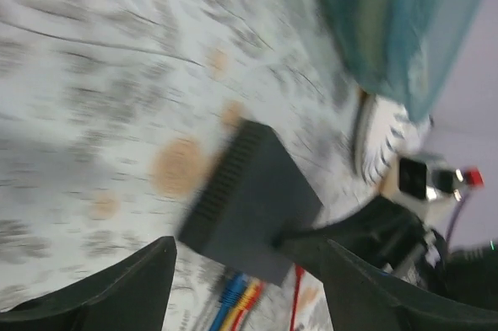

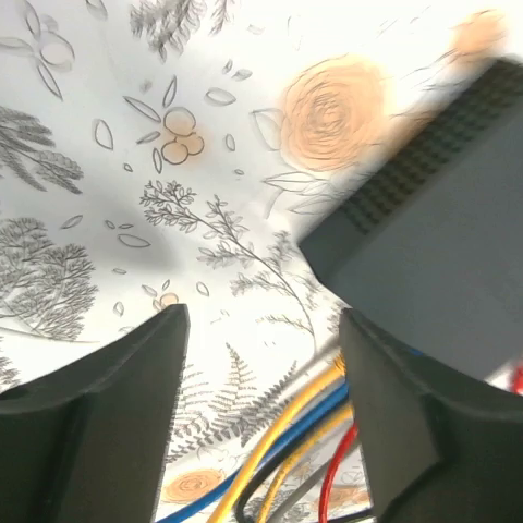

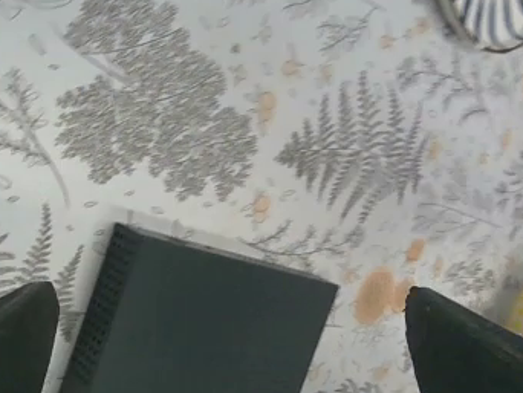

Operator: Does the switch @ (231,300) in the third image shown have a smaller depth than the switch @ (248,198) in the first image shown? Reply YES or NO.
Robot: NO
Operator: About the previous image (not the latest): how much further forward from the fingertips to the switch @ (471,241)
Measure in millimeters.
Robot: 33
